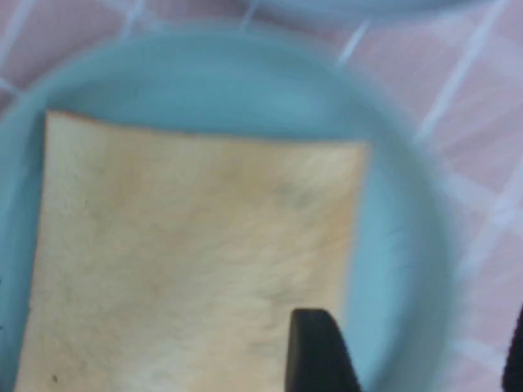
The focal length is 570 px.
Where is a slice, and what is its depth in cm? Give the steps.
Pixel: (194, 229)
Edge pixels: (34, 269), (343, 300)
Span in the image = √((343 − 34)² + (300 − 269)²) = 311 px
Actual span ≈ 11.7 cm
Depth = focal length × actual span ÷ span in the image = 570 × 11.7 ÷ 311 = 21.4 cm
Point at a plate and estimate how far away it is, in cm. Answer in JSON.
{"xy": [214, 79], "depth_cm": 22.1}
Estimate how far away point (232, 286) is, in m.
0.208
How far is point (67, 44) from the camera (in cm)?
24.3
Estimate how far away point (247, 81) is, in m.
0.219
